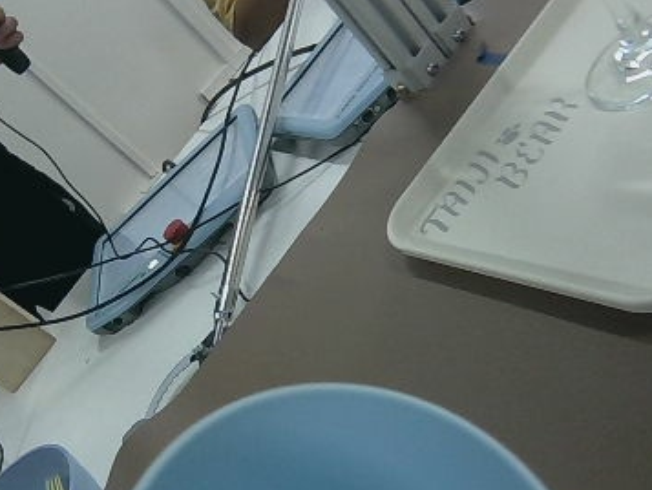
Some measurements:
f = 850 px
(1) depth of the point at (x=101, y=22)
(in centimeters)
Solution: 237.1 centimeters.
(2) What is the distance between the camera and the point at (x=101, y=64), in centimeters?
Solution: 238.5 centimeters.
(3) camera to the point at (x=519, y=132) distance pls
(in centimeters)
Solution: 50.3 centimeters.
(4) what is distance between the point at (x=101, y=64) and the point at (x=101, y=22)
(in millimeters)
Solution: 115 millimeters.
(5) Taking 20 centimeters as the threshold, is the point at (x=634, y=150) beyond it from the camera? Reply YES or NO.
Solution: YES.
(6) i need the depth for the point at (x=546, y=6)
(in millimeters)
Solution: 552 millimeters.
